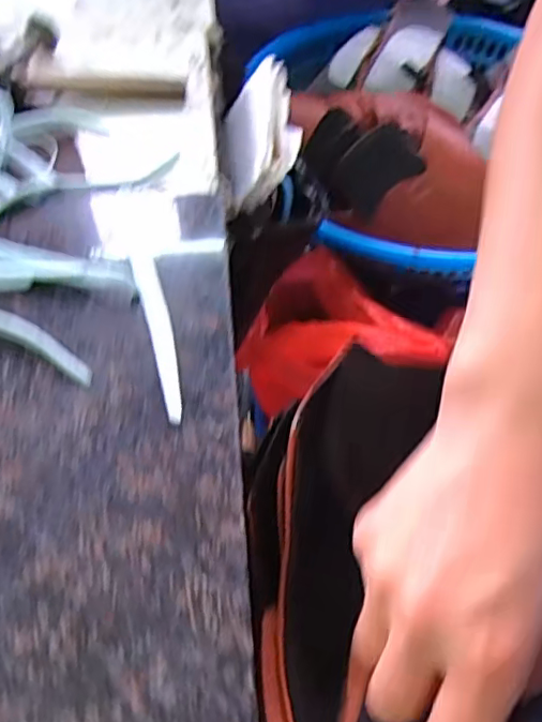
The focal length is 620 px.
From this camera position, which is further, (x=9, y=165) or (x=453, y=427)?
(x=9, y=165)

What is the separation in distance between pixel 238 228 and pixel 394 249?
25.3 centimetres

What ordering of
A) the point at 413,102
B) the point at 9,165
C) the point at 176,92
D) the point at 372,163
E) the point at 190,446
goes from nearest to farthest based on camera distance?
the point at 190,446
the point at 9,165
the point at 176,92
the point at 372,163
the point at 413,102

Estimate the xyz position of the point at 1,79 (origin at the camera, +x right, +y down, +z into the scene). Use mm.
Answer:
(-214, -223, 491)

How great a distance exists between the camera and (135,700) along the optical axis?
244 mm

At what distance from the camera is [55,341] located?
1.086ft

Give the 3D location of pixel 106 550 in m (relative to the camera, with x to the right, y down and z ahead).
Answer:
(-0.074, 0.085, 0.277)

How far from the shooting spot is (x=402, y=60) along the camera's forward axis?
2.706ft

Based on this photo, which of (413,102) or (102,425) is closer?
(102,425)

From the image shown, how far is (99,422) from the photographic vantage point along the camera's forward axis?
315mm

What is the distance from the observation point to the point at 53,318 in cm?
35.4

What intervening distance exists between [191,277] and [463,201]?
0.445 meters

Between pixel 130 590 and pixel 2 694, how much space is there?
6.2cm

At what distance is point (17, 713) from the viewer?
239mm

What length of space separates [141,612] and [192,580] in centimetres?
2.5

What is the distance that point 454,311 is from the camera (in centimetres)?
79.6

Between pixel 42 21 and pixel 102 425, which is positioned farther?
pixel 42 21

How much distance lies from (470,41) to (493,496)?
974mm

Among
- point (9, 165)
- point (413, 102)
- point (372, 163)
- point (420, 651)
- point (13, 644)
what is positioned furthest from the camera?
point (413, 102)

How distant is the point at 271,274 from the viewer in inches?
22.11

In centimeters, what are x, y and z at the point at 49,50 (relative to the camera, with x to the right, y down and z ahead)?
(-19.4, -27.2, 54.5)

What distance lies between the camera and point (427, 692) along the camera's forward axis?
0.227 meters
